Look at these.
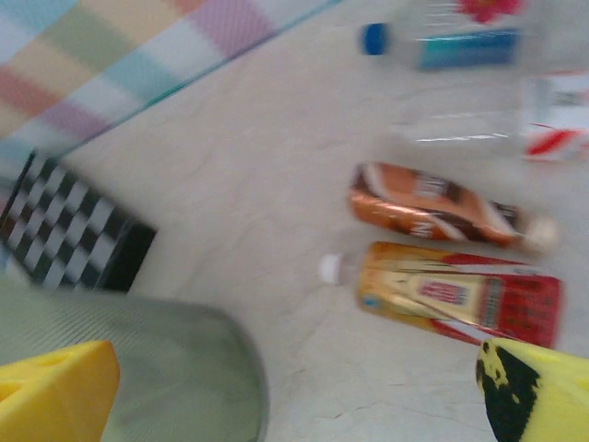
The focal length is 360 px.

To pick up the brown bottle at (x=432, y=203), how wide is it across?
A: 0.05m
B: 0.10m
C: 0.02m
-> A
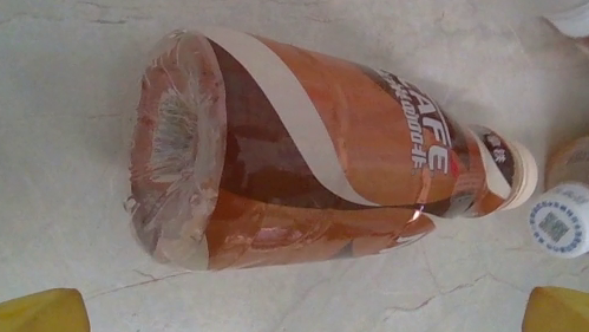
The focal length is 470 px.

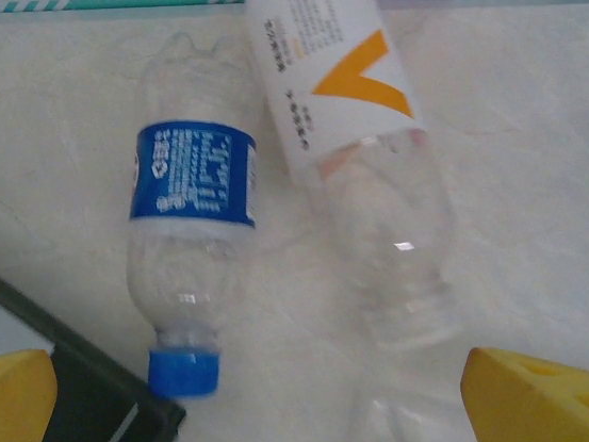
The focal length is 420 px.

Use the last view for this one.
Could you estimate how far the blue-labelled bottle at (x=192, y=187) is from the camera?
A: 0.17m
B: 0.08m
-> A
